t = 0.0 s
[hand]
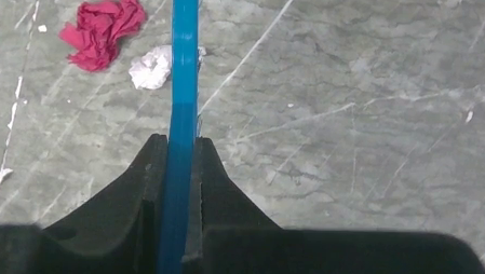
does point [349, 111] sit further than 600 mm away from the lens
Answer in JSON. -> {"estimate": false}
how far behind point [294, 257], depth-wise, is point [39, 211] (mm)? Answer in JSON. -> {"estimate_mm": 351}
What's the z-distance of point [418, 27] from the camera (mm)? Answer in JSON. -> {"estimate_mm": 344}
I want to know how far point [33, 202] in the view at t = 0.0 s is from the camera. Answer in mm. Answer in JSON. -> {"estimate_mm": 383}
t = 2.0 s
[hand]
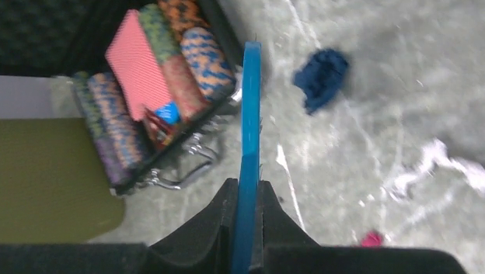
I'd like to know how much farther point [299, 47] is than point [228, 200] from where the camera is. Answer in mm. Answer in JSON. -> {"estimate_mm": 201}
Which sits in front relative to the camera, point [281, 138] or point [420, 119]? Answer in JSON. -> {"estimate": "point [420, 119]"}
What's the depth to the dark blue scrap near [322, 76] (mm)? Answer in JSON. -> {"estimate_mm": 285}
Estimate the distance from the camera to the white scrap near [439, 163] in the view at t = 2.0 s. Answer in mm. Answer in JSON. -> {"estimate_mm": 248}
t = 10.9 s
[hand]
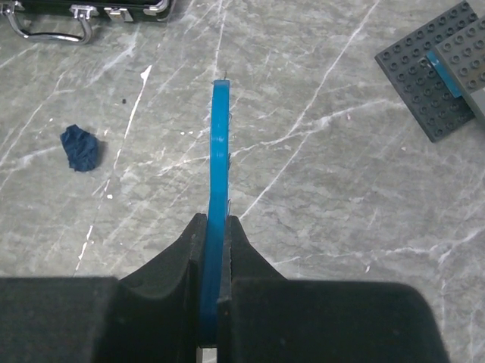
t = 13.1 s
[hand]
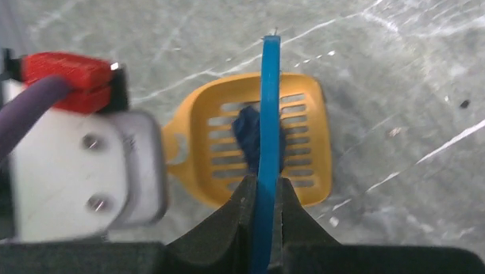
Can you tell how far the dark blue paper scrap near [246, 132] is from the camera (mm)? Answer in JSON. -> {"estimate_mm": 280}
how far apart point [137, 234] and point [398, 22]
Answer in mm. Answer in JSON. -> {"estimate_mm": 324}
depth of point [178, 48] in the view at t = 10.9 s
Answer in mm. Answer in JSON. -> {"estimate_mm": 418}
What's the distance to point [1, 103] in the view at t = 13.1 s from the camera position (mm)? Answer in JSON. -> {"estimate_mm": 163}
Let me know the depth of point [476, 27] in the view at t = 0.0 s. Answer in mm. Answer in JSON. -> {"estimate_mm": 343}
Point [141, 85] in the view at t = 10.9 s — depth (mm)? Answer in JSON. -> {"estimate_mm": 416}
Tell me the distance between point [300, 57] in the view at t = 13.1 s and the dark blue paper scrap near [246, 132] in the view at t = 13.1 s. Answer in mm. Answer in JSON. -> {"estimate_mm": 74}
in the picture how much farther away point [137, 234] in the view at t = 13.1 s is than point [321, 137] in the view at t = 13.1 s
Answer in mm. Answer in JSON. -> {"estimate_mm": 128}
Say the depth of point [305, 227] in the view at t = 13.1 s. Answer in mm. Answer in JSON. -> {"estimate_mm": 87}
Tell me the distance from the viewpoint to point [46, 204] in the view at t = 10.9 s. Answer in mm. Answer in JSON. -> {"estimate_mm": 409}
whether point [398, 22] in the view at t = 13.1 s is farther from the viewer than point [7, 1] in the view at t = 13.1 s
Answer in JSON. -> {"estimate": false}
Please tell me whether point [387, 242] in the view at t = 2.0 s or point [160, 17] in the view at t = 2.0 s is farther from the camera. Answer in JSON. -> {"estimate": "point [160, 17] in the view at t = 2.0 s"}
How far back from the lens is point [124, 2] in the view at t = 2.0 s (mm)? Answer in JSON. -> {"estimate_mm": 425}
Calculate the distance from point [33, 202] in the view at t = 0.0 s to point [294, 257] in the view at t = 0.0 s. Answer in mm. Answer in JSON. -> {"estimate_mm": 395}
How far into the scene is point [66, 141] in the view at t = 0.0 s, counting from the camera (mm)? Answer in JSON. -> {"estimate_mm": 371}
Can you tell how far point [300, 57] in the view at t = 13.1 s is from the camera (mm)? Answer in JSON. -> {"estimate_mm": 270}
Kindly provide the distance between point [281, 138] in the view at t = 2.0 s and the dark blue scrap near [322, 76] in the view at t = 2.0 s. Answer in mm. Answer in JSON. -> {"estimate_mm": 82}
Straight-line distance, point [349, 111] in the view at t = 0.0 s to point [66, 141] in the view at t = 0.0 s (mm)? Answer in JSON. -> {"estimate_mm": 223}
